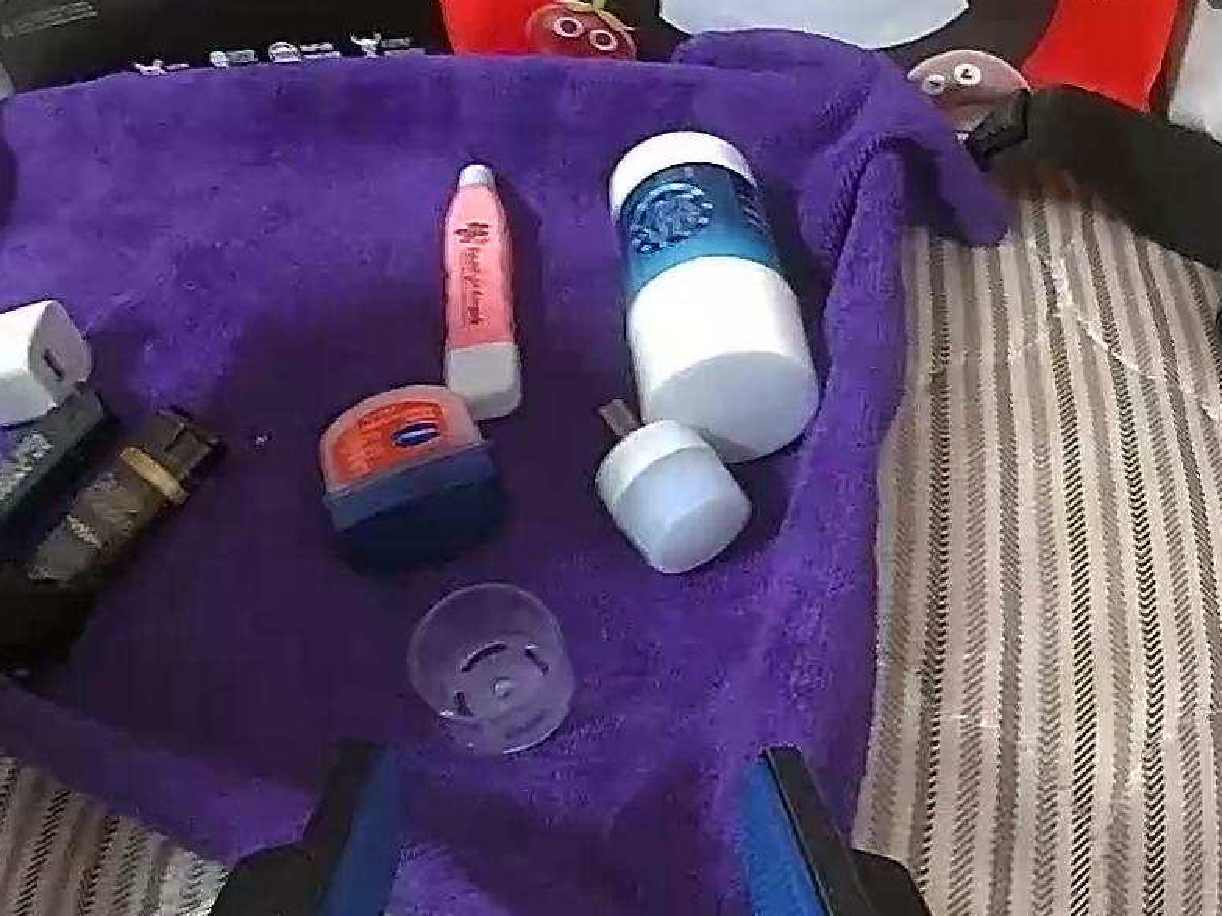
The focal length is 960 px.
Which has less clearance from the photo's top edge, the small white cap at (670,489) or the pink tube?
the pink tube

A pointer held at the small white cap at (670,489) should indicate the pink tube. Which way in the image does it aim horizontally, right or left?
left

Taking x as the pixel column, increasing rightward, which object would argmax over x return: the small white cap at (670,489) or the pink tube?
the small white cap

Which side of the photo, bottom or top, should a crop start from so that the pink tube disappears before the small white cap at (670,489)?
top

Compared with the left side of the image, does the right side show more or less of the orange-lidded tin at (412,481)?
less

